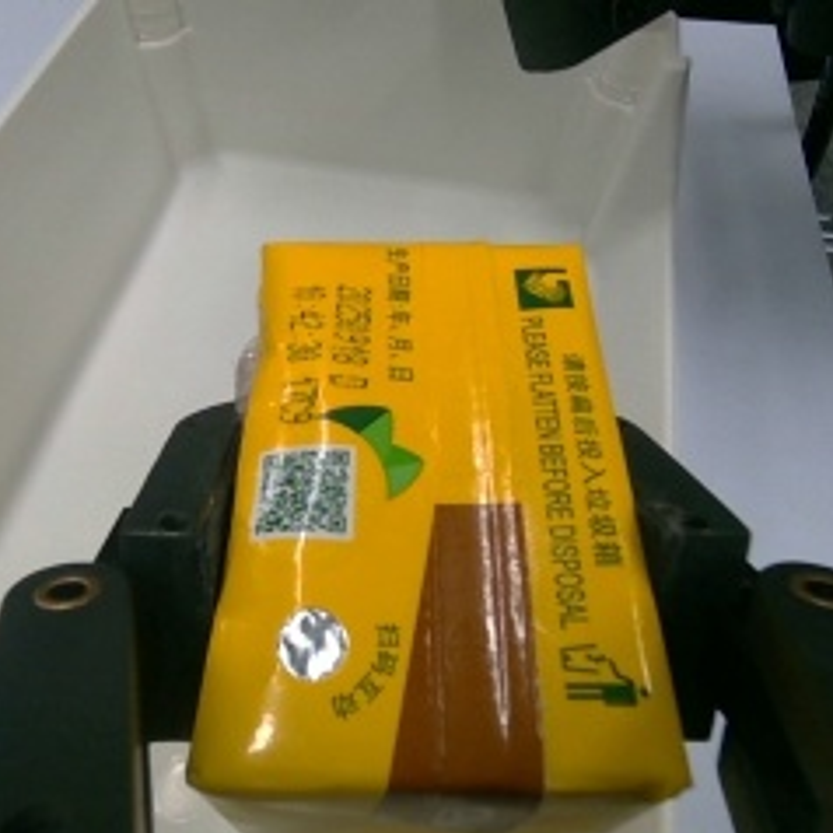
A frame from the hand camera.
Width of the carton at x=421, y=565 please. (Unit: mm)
approximately 43 millimeters
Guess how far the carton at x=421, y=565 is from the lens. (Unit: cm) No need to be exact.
approximately 8 centimeters
